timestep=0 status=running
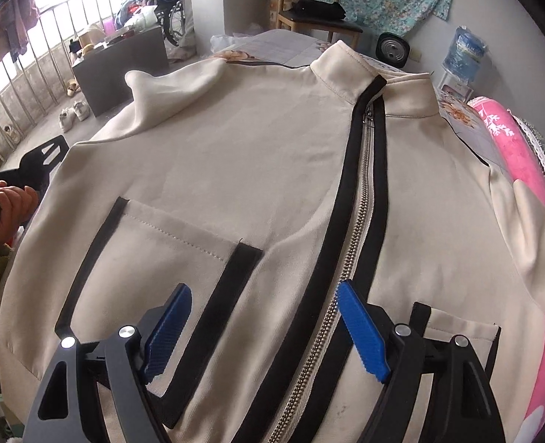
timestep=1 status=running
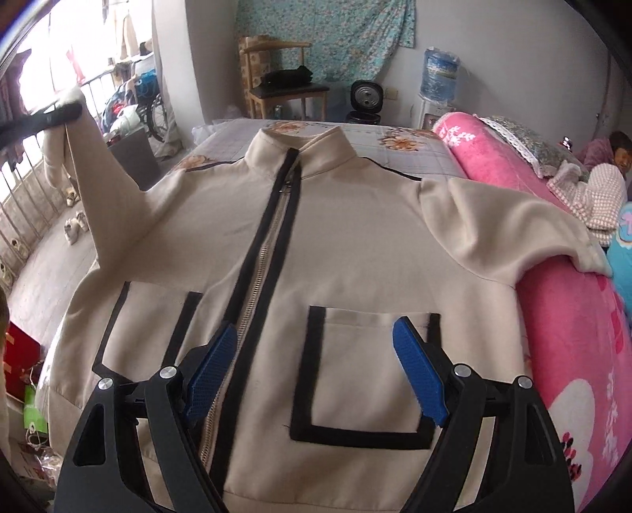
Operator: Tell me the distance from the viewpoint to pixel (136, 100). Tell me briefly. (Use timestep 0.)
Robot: Depth: 193 mm.
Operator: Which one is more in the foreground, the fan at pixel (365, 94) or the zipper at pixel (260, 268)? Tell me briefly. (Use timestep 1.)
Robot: That's the zipper.
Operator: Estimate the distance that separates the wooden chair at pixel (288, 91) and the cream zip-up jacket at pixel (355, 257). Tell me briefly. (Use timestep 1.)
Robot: About 1249 mm.
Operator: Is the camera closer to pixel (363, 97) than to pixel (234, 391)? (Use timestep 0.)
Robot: No.
